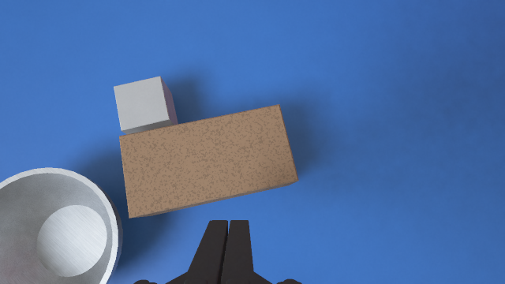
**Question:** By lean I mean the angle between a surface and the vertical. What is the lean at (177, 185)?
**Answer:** 90°.

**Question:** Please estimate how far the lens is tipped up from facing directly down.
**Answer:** 13°.

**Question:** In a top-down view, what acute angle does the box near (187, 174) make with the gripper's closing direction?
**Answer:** 12°.

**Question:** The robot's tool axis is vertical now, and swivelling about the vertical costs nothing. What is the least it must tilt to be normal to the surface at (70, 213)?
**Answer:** 0°.

